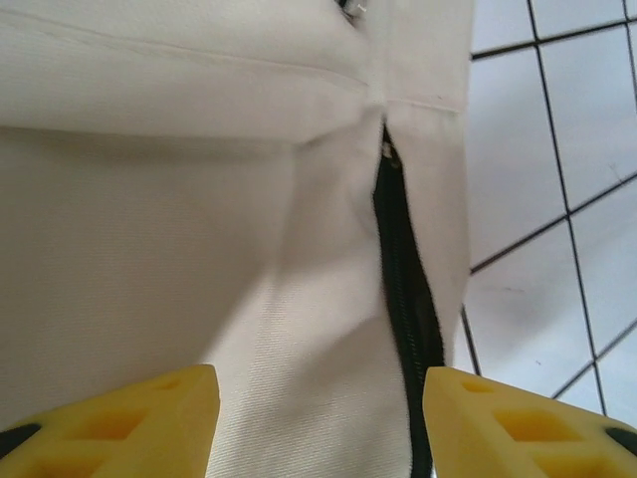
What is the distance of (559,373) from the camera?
23.6 cm

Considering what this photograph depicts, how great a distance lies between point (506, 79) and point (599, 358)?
0.191 m

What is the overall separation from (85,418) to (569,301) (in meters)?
0.259

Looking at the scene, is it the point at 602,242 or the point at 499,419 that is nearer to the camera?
the point at 499,419

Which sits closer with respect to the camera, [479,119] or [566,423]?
[566,423]

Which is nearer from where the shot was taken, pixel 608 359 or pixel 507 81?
pixel 507 81

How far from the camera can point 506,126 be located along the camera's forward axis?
20.6 cm

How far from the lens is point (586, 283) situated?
24.7 centimetres

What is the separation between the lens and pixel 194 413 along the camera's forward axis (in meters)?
0.080

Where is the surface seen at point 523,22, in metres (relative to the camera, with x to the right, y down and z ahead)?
(0.111, -0.117, 0.209)

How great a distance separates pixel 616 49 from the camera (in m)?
0.254

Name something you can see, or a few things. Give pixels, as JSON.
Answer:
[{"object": "black zipper", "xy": [403, 289]}]

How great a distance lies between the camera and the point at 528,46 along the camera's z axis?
21.2 centimetres

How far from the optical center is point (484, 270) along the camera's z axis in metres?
0.202

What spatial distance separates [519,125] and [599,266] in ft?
0.380

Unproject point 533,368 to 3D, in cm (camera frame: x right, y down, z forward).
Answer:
(12.5, 7.3, 22.4)

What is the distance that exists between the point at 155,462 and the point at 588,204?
0.275 m

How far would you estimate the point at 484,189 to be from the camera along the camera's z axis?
7.86 inches
